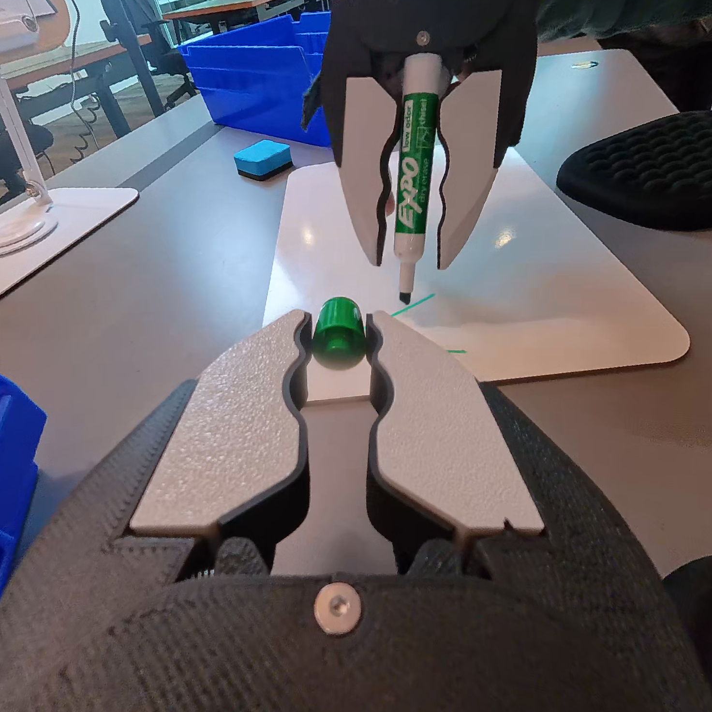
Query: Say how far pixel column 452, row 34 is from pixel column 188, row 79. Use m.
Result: 4.535 m
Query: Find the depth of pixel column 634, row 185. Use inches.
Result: 11.1 in
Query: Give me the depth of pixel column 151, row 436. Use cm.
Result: 7.8 cm
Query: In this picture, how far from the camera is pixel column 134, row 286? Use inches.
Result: 12.0 in
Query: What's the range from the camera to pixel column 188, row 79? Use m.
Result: 3.558 m
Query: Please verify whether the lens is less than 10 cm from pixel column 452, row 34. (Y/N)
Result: N
